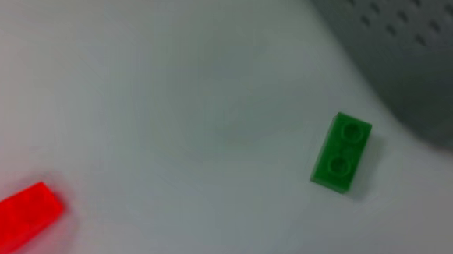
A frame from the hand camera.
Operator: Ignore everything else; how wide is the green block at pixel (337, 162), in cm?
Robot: 1.7 cm or so.
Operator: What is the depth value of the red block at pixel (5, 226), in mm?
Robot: Close to 186 mm.
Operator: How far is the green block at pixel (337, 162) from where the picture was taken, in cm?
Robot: About 20.5 cm.
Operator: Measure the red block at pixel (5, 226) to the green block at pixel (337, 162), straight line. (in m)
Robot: Estimated: 0.139 m.
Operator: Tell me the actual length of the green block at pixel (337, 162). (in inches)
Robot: around 1.3 in
